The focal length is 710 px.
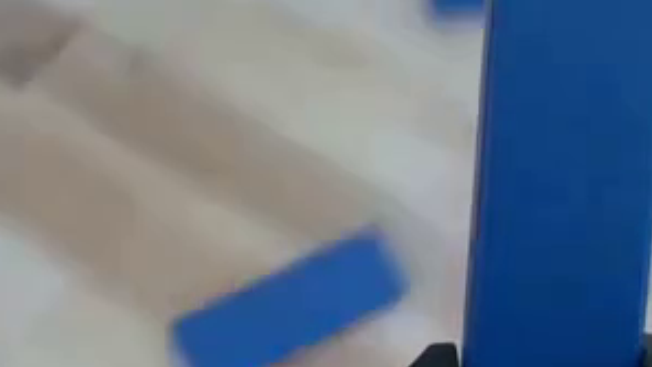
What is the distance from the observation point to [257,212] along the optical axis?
25.9 centimetres

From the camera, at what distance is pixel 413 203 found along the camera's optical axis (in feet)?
0.853

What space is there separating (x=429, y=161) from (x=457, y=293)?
0.052m

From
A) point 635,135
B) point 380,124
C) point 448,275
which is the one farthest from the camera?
point 380,124

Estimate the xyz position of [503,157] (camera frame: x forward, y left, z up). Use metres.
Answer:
(0.087, -0.022, 0.003)

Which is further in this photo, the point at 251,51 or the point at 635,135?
the point at 251,51

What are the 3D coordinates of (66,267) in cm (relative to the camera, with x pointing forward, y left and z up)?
(25.2, 8.4, -2.8)

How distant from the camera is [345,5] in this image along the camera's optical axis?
0.294 metres

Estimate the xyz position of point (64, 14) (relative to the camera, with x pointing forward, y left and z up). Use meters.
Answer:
(0.292, 0.095, 0.062)

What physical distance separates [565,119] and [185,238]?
188 mm

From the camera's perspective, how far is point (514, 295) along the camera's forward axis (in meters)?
0.086

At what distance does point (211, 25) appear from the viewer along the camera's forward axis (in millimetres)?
290

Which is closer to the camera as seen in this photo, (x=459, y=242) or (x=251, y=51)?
(x=459, y=242)

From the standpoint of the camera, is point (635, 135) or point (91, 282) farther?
point (91, 282)

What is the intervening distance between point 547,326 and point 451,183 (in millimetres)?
180

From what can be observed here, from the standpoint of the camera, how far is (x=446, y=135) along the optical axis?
27.1 centimetres

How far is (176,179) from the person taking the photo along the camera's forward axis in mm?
265

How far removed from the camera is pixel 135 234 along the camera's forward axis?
0.842 feet

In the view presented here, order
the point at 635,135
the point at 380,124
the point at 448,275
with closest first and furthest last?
the point at 635,135 < the point at 448,275 < the point at 380,124

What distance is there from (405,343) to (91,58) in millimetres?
156

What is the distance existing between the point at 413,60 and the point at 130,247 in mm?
126

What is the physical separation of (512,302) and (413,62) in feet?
0.681

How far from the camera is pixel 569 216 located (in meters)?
0.085
